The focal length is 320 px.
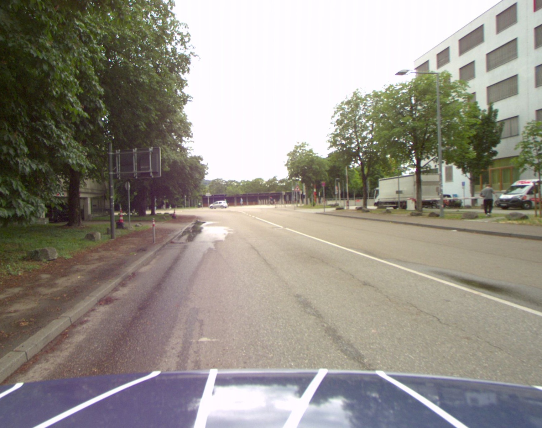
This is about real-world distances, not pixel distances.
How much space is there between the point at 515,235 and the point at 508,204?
66.4 feet

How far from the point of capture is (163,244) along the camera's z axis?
41.8ft

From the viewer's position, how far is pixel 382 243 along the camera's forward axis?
12.5 m

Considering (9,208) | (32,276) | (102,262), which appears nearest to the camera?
(9,208)

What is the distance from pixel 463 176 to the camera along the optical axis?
42563mm

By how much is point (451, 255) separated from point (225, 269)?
627 cm

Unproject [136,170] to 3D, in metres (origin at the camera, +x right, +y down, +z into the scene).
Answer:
(-5.97, -1.90, 13.37)

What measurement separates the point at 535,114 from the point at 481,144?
4700 mm

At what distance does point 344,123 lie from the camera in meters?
32.4

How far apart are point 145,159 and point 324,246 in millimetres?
8169

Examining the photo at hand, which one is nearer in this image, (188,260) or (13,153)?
(13,153)

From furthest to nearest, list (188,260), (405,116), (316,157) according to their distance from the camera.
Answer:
(316,157), (405,116), (188,260)

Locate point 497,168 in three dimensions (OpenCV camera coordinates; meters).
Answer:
(22.82, -4.83, 38.45)

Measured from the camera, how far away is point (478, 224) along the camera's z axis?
16.7m

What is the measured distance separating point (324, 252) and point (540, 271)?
480 cm

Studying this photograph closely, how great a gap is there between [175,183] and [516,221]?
85.6 ft

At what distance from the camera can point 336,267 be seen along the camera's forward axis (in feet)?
28.0

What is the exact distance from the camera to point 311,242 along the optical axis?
13.1 m

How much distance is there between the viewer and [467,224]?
55.7ft

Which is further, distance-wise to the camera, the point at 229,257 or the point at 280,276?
the point at 229,257

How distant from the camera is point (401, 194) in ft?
118

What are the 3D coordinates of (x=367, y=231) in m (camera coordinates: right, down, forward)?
(4.30, 0.82, 16.27)
